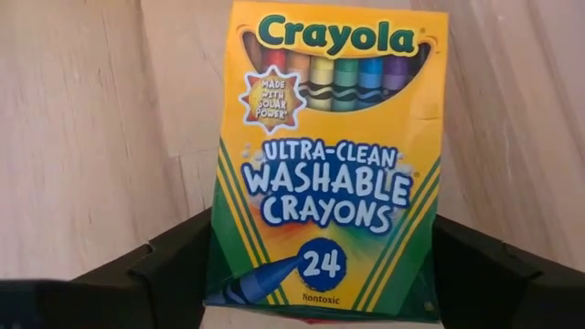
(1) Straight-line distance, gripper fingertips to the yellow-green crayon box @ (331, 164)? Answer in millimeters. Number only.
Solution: 26
